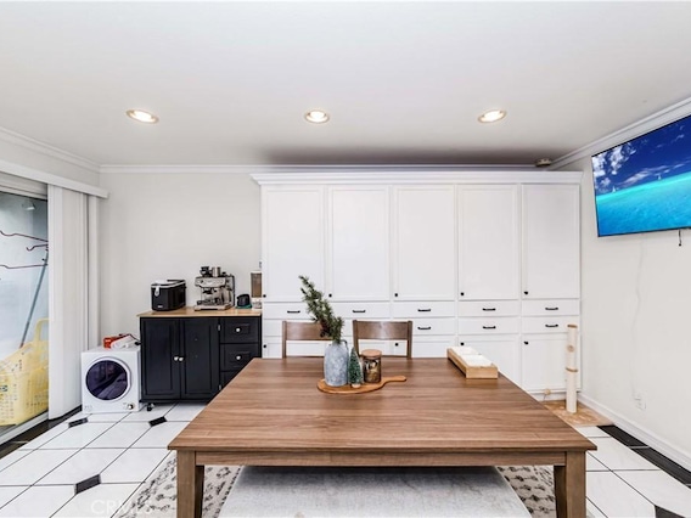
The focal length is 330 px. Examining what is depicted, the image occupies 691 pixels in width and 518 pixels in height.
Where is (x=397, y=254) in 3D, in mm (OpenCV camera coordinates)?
(487, -41, 3023)

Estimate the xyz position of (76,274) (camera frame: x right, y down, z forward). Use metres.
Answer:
(-2.56, 0.14, 3.18)

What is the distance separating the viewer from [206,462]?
119 centimetres

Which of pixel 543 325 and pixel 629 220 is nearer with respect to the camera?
pixel 629 220

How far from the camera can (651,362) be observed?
2333mm

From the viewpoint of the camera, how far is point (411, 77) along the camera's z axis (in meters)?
1.74

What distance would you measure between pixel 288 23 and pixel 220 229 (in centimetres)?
258

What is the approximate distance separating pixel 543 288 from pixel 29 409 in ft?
15.3

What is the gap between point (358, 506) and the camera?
1205mm

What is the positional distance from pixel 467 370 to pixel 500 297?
1546 millimetres

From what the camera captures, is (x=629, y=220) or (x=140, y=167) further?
(x=140, y=167)

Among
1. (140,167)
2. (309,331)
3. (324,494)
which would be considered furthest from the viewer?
(140,167)

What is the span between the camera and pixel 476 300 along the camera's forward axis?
3.01m

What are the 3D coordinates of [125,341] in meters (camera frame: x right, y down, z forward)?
(-2.13, 0.80, 3.23)

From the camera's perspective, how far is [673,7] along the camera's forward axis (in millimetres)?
1236

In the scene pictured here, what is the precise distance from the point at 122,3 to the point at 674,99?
302 cm

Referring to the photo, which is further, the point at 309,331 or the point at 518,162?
the point at 518,162

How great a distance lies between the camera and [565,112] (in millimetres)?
2178

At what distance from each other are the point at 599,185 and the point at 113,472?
13.5 ft

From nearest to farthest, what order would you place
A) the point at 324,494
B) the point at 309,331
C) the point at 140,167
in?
the point at 324,494, the point at 309,331, the point at 140,167

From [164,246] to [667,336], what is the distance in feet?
14.7

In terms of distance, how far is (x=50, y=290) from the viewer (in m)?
2.94

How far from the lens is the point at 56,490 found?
2035 mm
